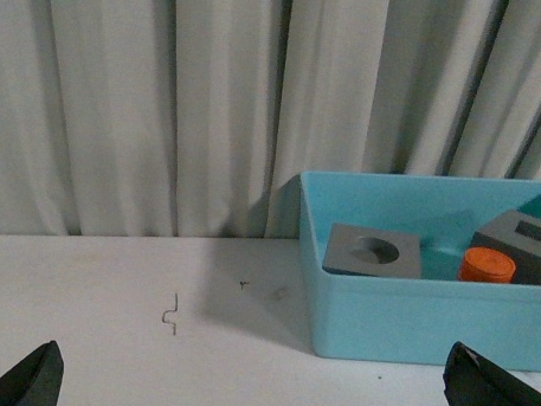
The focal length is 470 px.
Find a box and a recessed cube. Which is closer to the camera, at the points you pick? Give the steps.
Box: at (384, 319), depth ≈ 42.3 cm
Recessed cube: at (360, 250), depth ≈ 48.8 cm
Comparison: 42.3 < 48.8
Answer: box
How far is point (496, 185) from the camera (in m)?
0.58
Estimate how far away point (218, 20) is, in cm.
49.0
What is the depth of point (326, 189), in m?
0.60
